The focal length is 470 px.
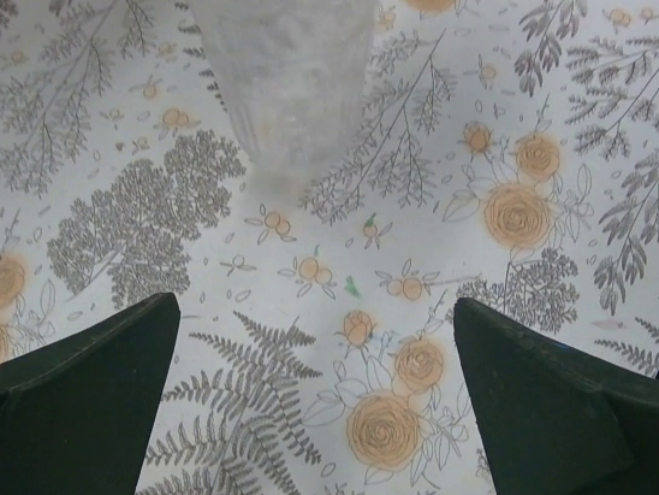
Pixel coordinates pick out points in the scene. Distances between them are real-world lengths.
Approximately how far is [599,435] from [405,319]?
0.195m

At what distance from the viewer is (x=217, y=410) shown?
257 millimetres

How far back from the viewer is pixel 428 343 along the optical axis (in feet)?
0.873

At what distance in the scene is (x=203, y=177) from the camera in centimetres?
28.9

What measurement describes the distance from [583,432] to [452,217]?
21.3cm

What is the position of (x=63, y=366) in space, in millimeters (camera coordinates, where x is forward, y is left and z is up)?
(87, 50, -23)

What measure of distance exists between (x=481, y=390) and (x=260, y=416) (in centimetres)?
16.1

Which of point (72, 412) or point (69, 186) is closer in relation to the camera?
point (72, 412)

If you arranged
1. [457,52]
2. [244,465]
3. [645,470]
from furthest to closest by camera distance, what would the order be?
[457,52] → [244,465] → [645,470]

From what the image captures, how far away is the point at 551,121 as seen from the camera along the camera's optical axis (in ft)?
0.980

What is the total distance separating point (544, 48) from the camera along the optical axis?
0.311m

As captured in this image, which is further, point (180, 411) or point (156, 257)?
point (156, 257)

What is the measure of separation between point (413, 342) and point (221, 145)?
16.6 centimetres

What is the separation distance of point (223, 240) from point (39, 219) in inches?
4.53

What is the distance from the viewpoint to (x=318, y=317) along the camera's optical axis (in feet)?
0.884

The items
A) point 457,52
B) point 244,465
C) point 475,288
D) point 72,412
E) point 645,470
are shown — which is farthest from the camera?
point 457,52

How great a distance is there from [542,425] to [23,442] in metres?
0.093

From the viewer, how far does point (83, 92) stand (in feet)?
0.992

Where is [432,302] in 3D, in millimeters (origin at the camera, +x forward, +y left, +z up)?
(272, -59, -32)

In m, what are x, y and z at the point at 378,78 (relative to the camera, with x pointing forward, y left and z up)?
(0.305, -0.031, 0.109)

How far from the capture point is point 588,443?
7.8cm

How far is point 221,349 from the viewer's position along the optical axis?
0.265 m

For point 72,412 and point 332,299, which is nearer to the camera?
point 72,412
